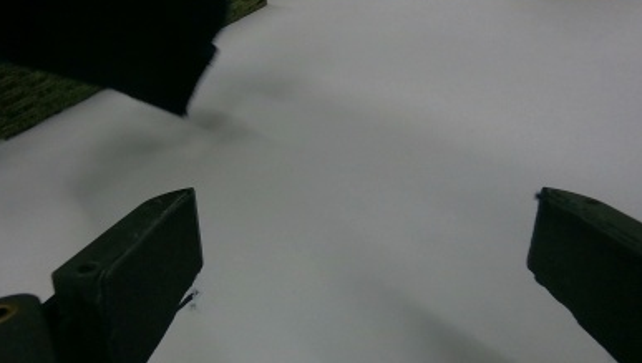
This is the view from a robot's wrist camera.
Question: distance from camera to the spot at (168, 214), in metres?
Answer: 0.078 m.

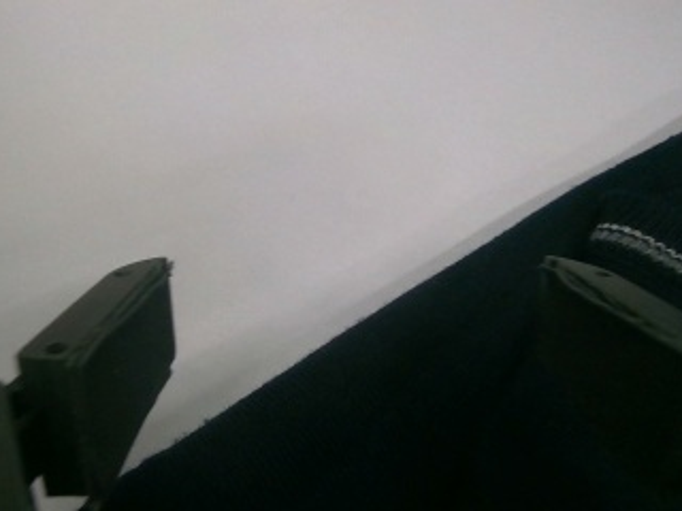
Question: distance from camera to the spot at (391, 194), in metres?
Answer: 0.166 m.

